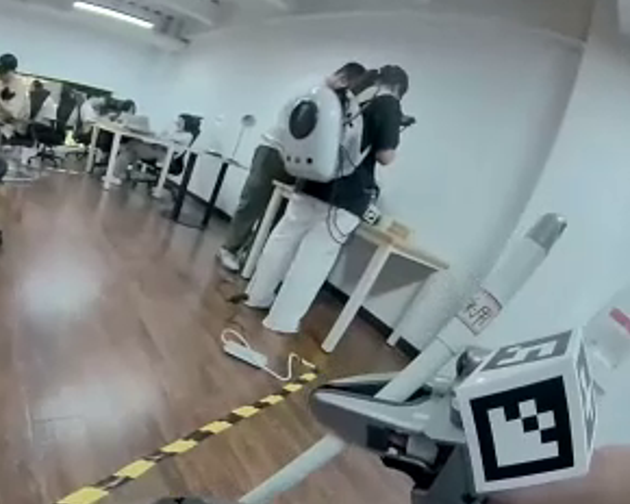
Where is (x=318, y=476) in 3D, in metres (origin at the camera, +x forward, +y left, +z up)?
(1.025, -0.068, -0.770)

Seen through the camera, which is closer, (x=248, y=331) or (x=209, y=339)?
(x=209, y=339)

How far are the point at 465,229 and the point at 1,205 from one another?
137.97 inches

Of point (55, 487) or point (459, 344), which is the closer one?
point (459, 344)

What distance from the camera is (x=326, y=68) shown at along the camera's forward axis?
11.515ft

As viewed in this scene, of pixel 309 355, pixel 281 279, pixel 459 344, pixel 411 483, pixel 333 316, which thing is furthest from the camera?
pixel 333 316

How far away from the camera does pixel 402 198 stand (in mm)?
2933

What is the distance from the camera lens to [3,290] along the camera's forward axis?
1002mm

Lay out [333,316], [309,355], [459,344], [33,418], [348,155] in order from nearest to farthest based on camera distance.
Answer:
[459,344]
[33,418]
[348,155]
[309,355]
[333,316]

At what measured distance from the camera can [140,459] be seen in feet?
2.292

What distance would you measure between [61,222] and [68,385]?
1753 millimetres

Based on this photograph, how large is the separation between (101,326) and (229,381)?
0.609 metres

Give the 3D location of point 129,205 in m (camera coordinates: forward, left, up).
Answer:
(3.131, 1.868, 0.582)

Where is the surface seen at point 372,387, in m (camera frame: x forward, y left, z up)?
(0.286, -0.056, -0.114)

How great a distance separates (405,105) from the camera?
298.6 cm

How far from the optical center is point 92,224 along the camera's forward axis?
2189 millimetres

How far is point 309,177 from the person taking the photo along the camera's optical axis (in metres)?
1.669

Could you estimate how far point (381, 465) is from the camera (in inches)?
50.08

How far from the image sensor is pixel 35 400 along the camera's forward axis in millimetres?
650

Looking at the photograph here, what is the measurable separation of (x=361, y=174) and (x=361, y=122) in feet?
0.833

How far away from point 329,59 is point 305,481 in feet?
12.264

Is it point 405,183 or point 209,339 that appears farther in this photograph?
point 405,183

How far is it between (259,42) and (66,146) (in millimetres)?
3503
